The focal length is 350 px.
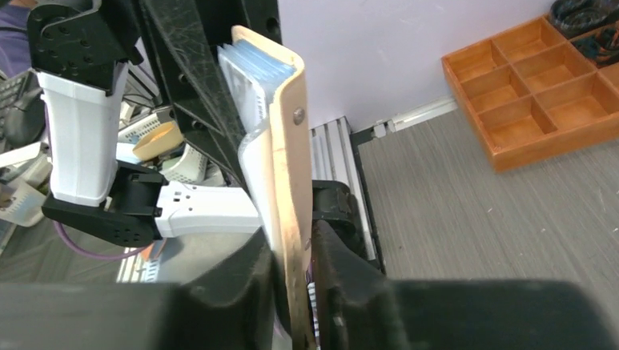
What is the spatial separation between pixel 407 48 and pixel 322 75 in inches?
6.55

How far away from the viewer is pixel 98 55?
0.840ft

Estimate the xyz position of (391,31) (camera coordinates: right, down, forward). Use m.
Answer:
(0.146, -0.255, 0.624)

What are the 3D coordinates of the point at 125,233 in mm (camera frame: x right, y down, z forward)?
(-227, 72, 417)

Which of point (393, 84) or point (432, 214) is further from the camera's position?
point (393, 84)

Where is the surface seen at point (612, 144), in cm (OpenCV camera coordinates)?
(42.0, -4.2, 48.6)

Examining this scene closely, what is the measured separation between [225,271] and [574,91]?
0.630 meters

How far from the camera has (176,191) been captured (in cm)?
44.4

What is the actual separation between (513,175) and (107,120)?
536 millimetres

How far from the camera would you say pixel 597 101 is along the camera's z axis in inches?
20.56

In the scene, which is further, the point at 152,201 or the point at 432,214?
the point at 432,214

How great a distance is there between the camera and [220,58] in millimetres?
162

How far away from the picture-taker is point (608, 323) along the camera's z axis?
376 mm

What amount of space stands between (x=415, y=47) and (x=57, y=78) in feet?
1.877

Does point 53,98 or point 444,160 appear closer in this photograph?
point 53,98

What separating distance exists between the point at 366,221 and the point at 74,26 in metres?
0.466

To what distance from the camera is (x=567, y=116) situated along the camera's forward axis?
53.5 cm

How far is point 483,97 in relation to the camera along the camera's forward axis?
2.038 feet

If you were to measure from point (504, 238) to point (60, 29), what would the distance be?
53.5 centimetres

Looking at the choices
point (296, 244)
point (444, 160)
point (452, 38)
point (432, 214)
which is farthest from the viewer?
point (452, 38)

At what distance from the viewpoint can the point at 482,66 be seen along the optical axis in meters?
0.661

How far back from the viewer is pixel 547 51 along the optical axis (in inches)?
22.43

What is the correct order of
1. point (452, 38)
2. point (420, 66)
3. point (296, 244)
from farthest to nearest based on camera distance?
point (420, 66) > point (452, 38) > point (296, 244)
